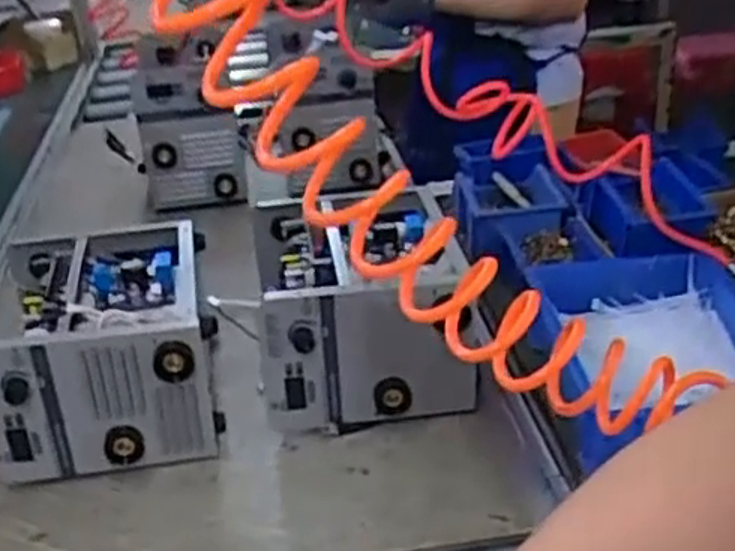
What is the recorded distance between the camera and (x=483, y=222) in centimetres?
118.7

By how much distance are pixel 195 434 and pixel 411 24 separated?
1038 millimetres

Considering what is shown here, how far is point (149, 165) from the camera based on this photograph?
4.958ft

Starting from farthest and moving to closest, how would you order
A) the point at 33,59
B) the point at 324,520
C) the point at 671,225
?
1. the point at 33,59
2. the point at 671,225
3. the point at 324,520

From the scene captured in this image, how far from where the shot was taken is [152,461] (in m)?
0.912

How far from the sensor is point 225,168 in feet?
4.983

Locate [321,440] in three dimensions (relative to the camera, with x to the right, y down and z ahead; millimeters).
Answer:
(-48, 172, 943)

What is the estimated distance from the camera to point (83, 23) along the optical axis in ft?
8.824

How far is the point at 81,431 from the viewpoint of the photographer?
2.913ft

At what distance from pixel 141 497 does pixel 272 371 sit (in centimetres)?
17.6

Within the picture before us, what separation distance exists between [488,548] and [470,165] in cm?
69.5

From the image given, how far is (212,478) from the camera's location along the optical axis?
2.963 feet

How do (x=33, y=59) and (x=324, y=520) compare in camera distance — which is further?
(x=33, y=59)

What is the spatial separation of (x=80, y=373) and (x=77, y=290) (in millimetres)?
147

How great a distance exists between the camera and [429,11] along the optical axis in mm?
1666

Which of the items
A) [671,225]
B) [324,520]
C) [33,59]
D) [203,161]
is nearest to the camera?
[324,520]

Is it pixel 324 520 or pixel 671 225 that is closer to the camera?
pixel 324 520

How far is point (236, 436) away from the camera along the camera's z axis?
93.3 centimetres

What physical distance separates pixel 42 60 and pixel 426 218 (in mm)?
1794

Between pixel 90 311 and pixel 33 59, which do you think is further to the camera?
pixel 33 59

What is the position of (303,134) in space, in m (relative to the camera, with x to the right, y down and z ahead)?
(-0.102, -0.217, 1.510)

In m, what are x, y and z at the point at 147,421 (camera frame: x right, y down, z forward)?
(-0.216, 0.144, 0.895)

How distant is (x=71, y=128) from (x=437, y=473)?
5.037 feet
